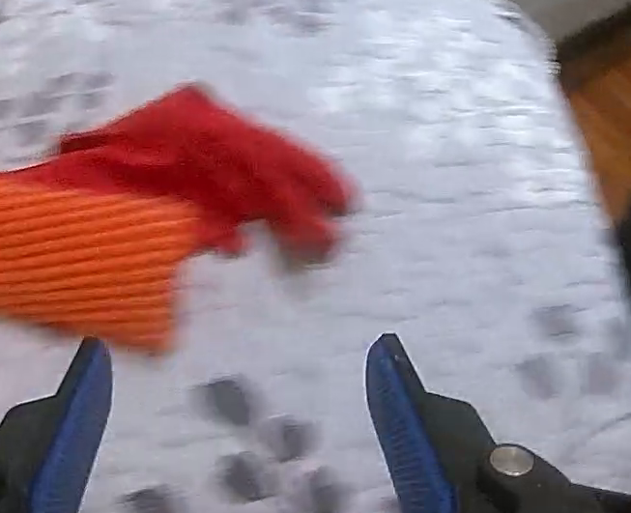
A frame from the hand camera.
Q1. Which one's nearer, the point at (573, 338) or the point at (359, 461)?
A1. The point at (359, 461) is nearer the lens.

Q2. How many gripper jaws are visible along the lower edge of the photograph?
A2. Two gripper jaws are visible.

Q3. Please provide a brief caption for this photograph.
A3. Red and orange fabric on a quilted surface

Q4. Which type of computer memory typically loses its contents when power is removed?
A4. Random-access memory (RAM)

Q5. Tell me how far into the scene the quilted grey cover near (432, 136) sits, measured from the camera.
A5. 13.9 in from the camera.

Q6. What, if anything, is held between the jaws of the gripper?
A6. Nothing

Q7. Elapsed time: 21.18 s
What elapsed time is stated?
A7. The stated elapsed time is 21.18 seconds.

